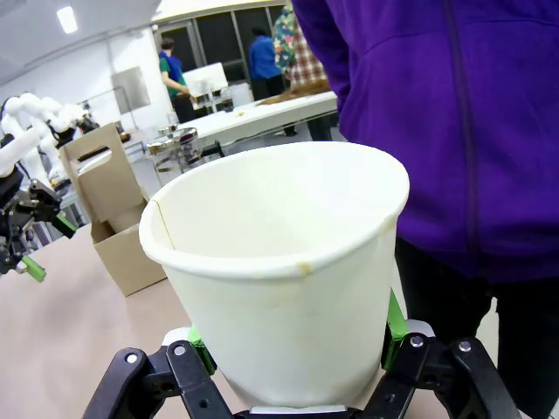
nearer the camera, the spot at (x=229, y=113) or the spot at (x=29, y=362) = spot at (x=29, y=362)
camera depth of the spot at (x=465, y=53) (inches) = 7.2
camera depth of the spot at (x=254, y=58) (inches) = 160.6
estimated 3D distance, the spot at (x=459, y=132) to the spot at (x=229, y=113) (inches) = 68.7
